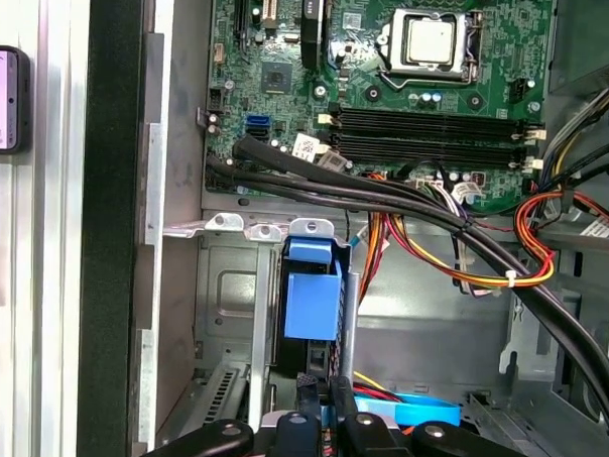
[INFO] the surface at <382, 99> camera distance: 29.5cm
[INFO] the disk @ <313, 301> ↔ the surface at <79, 32> distance: 29.3cm
[INFO] farther target (the disk @ <313, 301>, the surface at <340, 128>): the surface at <340, 128>
[INFO] the surface at <563, 204> camera depth: 25.7cm
